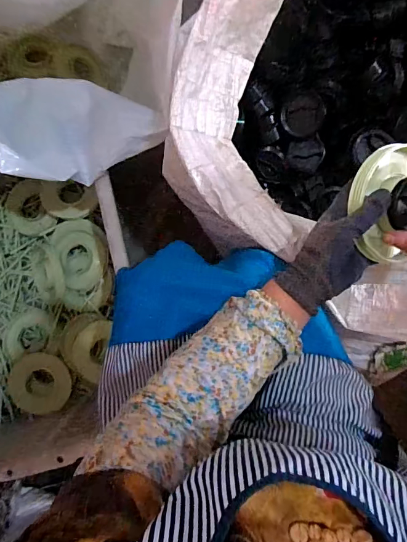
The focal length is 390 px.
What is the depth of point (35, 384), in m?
0.826
